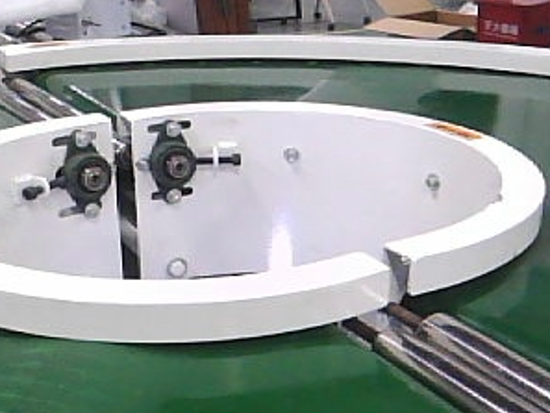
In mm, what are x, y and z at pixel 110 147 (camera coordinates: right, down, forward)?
(-201, -73, 1117)

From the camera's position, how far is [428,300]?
734 millimetres

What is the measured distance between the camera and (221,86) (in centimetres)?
151.8

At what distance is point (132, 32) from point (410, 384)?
1744mm

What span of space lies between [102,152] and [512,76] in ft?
2.523

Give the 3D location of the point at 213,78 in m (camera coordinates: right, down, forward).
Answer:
(-0.104, -0.219, 1.577)

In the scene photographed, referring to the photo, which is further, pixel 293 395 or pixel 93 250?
pixel 93 250

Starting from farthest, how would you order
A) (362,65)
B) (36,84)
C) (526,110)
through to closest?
(362,65), (36,84), (526,110)

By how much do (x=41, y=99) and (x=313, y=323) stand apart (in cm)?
86.4

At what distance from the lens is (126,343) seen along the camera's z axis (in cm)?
64.9

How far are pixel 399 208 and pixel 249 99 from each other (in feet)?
1.347

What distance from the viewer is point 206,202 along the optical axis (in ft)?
3.924

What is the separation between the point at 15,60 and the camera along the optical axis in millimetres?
1574

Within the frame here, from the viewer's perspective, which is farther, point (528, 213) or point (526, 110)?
point (526, 110)

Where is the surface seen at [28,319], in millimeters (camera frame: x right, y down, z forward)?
(-178, 82, 653)

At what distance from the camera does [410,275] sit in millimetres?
708

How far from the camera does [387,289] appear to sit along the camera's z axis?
2.282ft

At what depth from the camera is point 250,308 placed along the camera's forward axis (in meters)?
0.648

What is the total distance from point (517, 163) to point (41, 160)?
0.531 meters

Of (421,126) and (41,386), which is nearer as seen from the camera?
(41,386)

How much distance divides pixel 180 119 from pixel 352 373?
24.16 inches

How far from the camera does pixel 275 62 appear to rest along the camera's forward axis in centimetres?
172.0

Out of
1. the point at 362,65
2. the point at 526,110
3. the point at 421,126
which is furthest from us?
the point at 362,65
